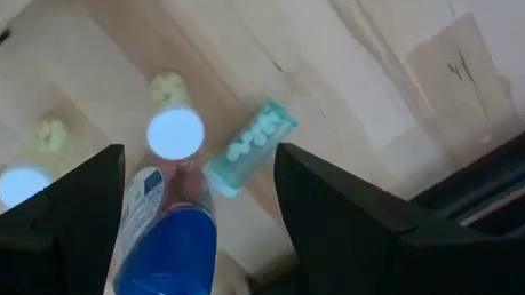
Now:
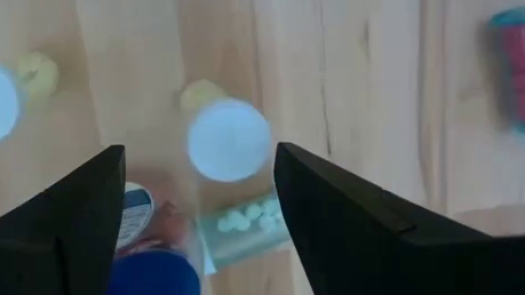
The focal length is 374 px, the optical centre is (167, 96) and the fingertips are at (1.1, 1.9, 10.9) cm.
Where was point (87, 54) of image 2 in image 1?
[74, 102]
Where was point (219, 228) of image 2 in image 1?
[228, 159]
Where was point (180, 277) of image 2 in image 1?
[202, 227]
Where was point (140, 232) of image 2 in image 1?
[159, 205]
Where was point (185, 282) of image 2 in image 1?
[207, 230]
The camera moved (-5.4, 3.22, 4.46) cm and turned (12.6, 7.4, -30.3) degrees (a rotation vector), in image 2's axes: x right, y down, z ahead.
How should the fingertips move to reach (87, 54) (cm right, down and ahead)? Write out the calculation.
Same point in image 1: (74, 102)
Lens distortion: small
Without the rotation = (74, 102) rotated by (-12.6, -7.4, 30.3) degrees = (10, 120)
Shift in x = 10 − 87 = -77 px
Pixels from centre = 10 − 167 = -157 px
Depth = (focal length × move right − pixels from centre × move ahead) ÷ shift = (374 × (-5.4) − (-157) × 4.46) ÷ (-77) = (-2019.6 − (-700.22)) ÷ (-77) = -1319.38 ÷ (-77) = 17.1 cm
Right of the camera = (x − centre x) × depth ÷ focal length = (87 − 167) × 17.1 ÷ 374 = -3.7 cm
Down from the camera = (y − centre y) × depth ÷ focal length = (54 − 96) × 17.1 ÷ 374 = -1.9 cm
Offset = (right, down, depth) − fingertips = (-3.7, -1.9, 17.1) − (1.1, 1.9, 10.9) = (-4.8, -3.8, 6.2) cm
Would the fingertips close on that exact spot? no
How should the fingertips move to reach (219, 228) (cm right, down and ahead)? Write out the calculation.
Same point in image 1: (228, 159)
Lens distortion: small
Without the rotation = (228, 159) rotated by (-12.6, -7.4, 30.3) degrees = (119, 255)
Shift in x = 119 − 219 = -100 px
Pixels from centre = 119 − 167 = -48 px
Depth = (focal length × move right − pixels from centre × move ahead) ÷ shift = (374 × (-5.4) − (-48) × 4.46) ÷ (-100) = (-2019.6 − (-214.08)) ÷ (-100) = -1805.52 ÷ (-100) = 18.1 cm
Right of the camera = (x − centre x) × depth ÷ focal length = (219 − 167) × 18.1 ÷ 374 = 2.5 cm
Down from the camera = (y − centre y) × depth ÷ focal length = (228 − 96) × 18.1 ÷ 374 = 6.4 cm
Offset = (right, down, depth) − fingertips = (2.5, 6.4, 18.1) − (1.1, 1.9, 10.9) = (1.4, 4.5, 7.2) cm
Would the fingertips close on that exact spot? no
